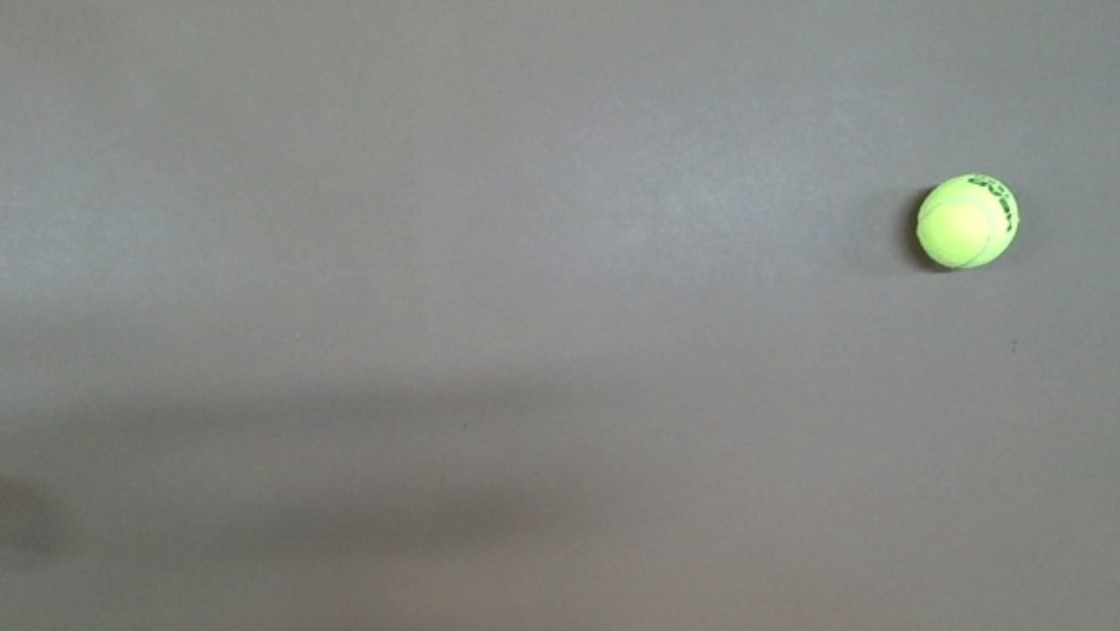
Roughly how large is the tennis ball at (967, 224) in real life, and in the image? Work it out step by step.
True size: about 6.7 cm
Endpoints: (967, 175), (967, 268)
Size in pixels = 268 - 175 = 93 px
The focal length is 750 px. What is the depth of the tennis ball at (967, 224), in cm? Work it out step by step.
Distance from the camera = focal length * true size / size in pixels = 750 * 6.7 / 93 = 54.0 cm
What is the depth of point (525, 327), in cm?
60.7
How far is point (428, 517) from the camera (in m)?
0.642
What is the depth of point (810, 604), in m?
0.651
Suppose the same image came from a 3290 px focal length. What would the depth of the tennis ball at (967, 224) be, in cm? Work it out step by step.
Distance from the camera = focal length * true size / size in pixels = 3290 * 6.7 / 93 = 237.0 cm
